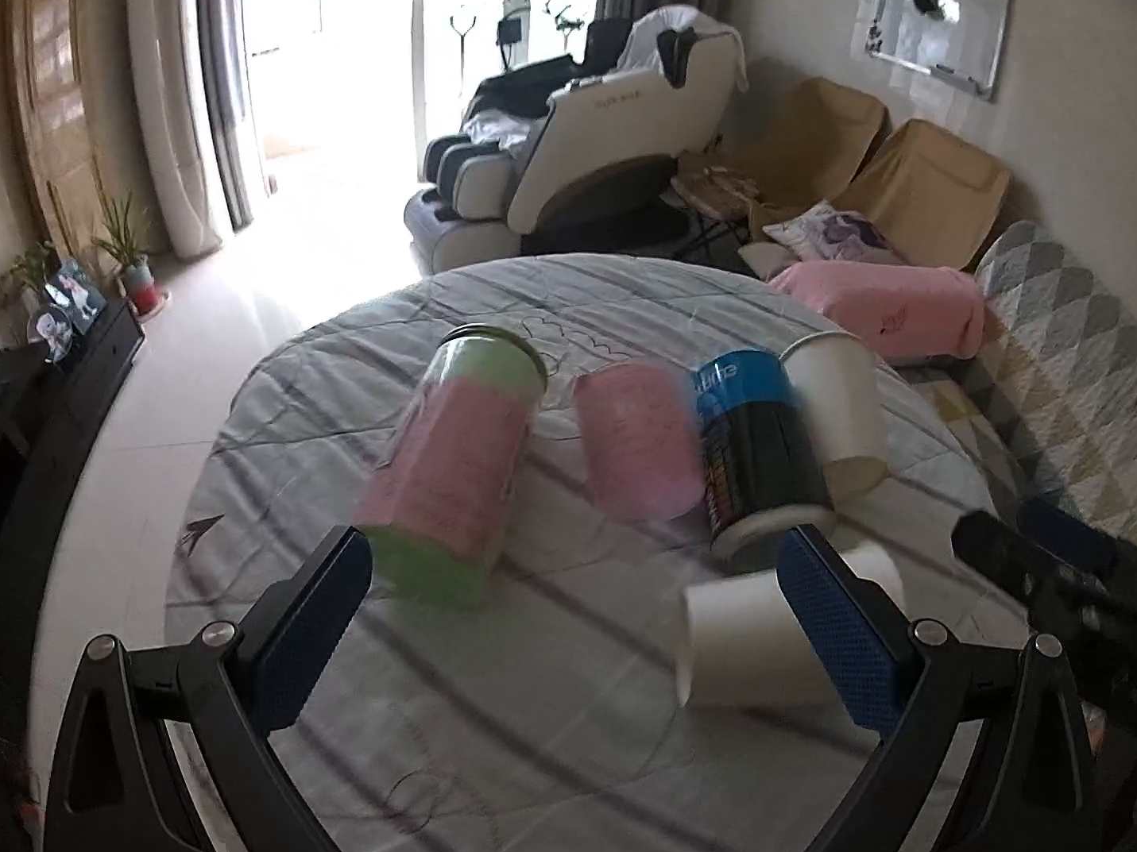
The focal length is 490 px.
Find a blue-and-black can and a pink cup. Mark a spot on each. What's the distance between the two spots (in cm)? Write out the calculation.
Blue-and-black can: pixel (764, 479), depth ≈ 21.1 cm
Pink cup: pixel (641, 436), depth ≈ 23.3 cm
Difference in the image plane ≈ 5.9 cm
Depth difference = 23.3 - 21.1 = 2.2 cm
Total distance = sqrt(difference in the image plane^2 + depth difference^2) = sqrt(5.9^2 + 2.2^2) = 6.3 cm
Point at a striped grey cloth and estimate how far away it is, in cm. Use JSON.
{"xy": [512, 745], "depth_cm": 16.3}
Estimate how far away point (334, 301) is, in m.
1.618
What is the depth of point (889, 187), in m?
1.227
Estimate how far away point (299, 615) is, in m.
0.072
